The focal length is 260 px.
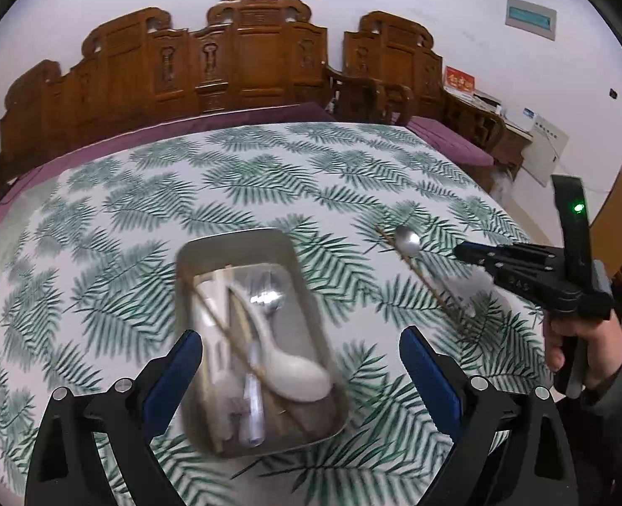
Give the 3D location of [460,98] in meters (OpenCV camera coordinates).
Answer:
(0.958, -0.984, 1.218)

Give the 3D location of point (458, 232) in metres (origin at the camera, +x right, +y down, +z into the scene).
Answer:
(0.255, -0.037, 0.393)

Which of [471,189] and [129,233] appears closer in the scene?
[129,233]

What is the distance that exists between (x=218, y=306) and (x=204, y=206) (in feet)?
0.654

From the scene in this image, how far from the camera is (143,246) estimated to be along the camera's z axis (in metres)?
0.306

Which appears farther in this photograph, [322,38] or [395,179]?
[322,38]

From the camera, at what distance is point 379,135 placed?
66.3cm

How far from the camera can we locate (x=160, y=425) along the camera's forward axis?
0.205 feet

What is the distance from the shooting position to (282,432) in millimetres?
180

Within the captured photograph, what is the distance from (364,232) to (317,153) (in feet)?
0.845

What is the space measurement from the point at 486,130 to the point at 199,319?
5.150ft

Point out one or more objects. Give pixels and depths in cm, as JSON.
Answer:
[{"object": "metal tray", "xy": [239, 243], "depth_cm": 27.2}, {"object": "brown chopstick", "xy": [423, 280], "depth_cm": 31.1}, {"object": "loose metal spoon", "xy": [409, 243], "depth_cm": 33.4}, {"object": "table", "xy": [92, 209], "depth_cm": 35.6}]

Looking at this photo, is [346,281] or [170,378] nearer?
[170,378]

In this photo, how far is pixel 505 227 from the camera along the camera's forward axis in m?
0.432

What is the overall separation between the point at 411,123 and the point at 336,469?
137.6 centimetres

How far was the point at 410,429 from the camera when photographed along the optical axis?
0.185m

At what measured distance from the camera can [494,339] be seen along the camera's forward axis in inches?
10.02

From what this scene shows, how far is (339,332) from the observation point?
254 mm
